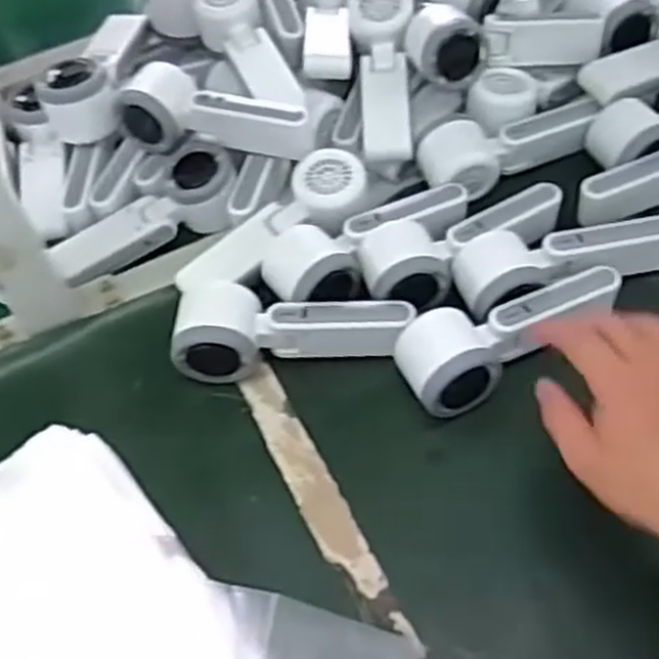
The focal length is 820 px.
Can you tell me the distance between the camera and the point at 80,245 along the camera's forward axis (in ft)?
2.21

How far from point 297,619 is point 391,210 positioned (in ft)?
1.00

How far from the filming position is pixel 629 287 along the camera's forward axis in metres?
0.61

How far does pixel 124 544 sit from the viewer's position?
0.50 meters

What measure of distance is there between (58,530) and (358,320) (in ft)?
0.76

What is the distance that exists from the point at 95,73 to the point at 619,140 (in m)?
0.43

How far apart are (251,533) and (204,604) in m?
0.07

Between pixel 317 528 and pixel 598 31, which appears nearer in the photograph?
pixel 317 528

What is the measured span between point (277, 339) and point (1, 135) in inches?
14.20

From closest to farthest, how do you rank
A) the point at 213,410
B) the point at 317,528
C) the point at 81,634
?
the point at 81,634, the point at 317,528, the point at 213,410

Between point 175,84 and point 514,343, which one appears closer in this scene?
point 514,343

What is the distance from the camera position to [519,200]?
0.61m

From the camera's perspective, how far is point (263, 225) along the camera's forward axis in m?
0.63

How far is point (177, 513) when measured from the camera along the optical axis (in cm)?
54.2

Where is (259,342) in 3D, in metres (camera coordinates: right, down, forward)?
(-0.048, 0.009, 0.573)

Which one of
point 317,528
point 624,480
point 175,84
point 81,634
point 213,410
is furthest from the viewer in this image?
point 175,84

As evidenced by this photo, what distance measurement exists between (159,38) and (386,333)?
40.5 cm

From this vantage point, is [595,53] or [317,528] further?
[595,53]

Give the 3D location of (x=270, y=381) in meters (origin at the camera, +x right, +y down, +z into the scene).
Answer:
(-0.042, 0.037, 0.591)

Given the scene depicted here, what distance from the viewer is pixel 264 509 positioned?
1.768 ft

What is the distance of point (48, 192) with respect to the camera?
72.2 centimetres

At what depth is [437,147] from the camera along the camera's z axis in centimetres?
65.0

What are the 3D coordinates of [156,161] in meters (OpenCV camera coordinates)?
(-0.145, -0.142, 0.694)
